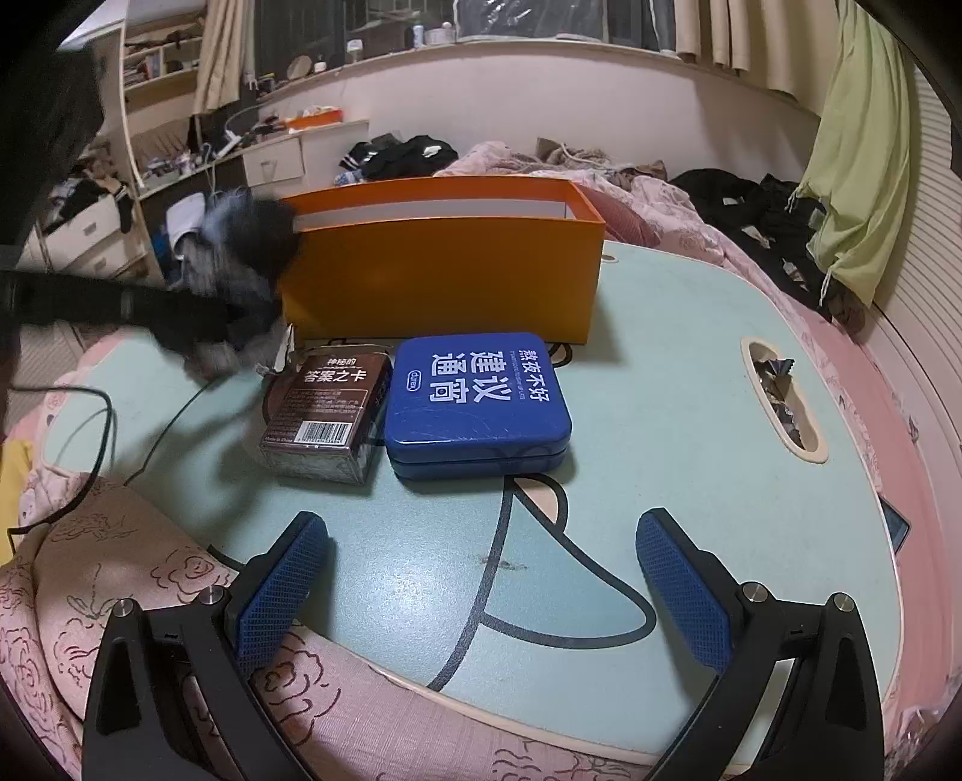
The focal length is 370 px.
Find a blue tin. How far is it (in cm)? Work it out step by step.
Location: (475, 405)
Edge pixels: (387, 410), (563, 401)
Apparent size = √((563 - 387)² + (410 - 401)²) = 176 px
Physical size ≈ 6.2 cm
Distance = focal length × physical size / apparent size = 370 × 6.2 / 176 = 13.0 cm
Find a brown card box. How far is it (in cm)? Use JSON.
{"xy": [325, 426], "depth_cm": 12.4}
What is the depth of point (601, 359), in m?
0.18
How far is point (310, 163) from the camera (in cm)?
105.2
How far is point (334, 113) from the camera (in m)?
1.10
